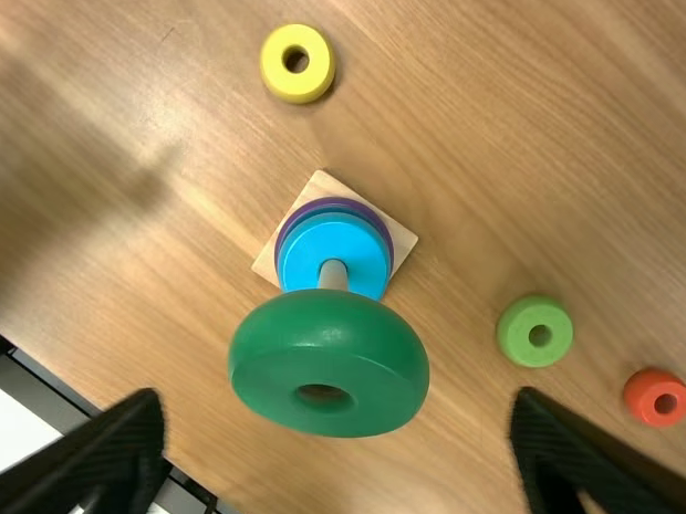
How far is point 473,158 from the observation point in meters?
0.304

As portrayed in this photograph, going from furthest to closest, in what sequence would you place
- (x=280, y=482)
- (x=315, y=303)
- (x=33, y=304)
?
(x=280, y=482)
(x=33, y=304)
(x=315, y=303)

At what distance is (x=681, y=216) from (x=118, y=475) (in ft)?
1.254

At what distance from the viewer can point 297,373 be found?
11.3 centimetres

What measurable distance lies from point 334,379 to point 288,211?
0.680ft

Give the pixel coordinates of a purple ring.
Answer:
[382,226]

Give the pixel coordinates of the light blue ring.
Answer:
(310,257)

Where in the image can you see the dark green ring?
[331,347]

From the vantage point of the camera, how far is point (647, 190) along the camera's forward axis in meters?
0.311

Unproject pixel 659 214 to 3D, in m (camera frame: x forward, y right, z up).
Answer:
(0.315, 0.231, 0.031)

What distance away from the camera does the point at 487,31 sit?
0.288 metres

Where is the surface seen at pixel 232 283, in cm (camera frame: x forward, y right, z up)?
(31.5, -8.1, -2.0)

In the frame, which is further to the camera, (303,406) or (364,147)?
(364,147)

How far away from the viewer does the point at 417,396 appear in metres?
0.115

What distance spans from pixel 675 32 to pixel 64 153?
1.397 ft

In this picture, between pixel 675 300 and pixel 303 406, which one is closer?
pixel 303 406

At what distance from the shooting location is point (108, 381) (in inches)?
12.85

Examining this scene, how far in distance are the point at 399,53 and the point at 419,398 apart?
0.247m

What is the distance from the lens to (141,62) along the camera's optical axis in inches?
11.24

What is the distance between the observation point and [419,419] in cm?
34.1
